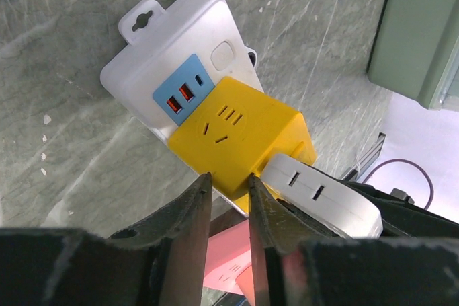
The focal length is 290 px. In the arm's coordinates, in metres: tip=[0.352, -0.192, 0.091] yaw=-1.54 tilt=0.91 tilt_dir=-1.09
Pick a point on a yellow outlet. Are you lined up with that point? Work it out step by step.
Yellow outlet: pixel (241, 128)
Going straight down, the gripper lands at: (229, 180)
Gap right in the image ≈ 0.018 m
Gap up in the image ≈ 0.021 m
Image right, in the arm's axes = (cos(yaw), sin(yaw)) = (cos(-1.54), sin(-1.54)) = (0.031, -1.000)
Image up, in the arm's axes = (-sin(yaw), cos(yaw)) = (1.000, 0.031)
Move = gap right × image right + gap up × image up = 0.018 × (0.031, -1.000) + 0.021 × (1.000, 0.031) = (0.022, -0.017) m
New position = tip + move = (0.352, -0.192) + (0.022, -0.017) = (0.374, -0.209) m
Distance to move = √(0.022² + (-0.017)²) = 0.028 m
Lined up (within 0.02 m)? 0.028 ≥ 0.02, so no
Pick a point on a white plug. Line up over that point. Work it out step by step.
White plug: pixel (332, 203)
Going straight down, the gripper lands at: (229, 180)
Gap right in the image ≈ 0.005 m
Gap up in the image ≈ 0.012 m, after correcting for the viewing angle (in raw pixels, the point is below the landing spot)
Image right, in the arm's axes = (cos(yaw), sin(yaw)) = (cos(-1.54), sin(-1.54)) = (0.031, -1.000)
Image up, in the arm's axes = (-sin(yaw), cos(yaw)) = (1.000, 0.031)
Move = gap right × image right + gap up × image up = 0.005 × (0.031, -1.000) + 0.012 × (1.000, 0.031) = (0.012, -0.005) m
New position = tip + move = (0.352, -0.192) + (0.012, -0.005) = (0.364, -0.197) m
Distance to move = √(0.012² + (-0.005)²) = 0.013 m
Already lined up (within 0.02 m)? 0.013 < 0.02, so yes
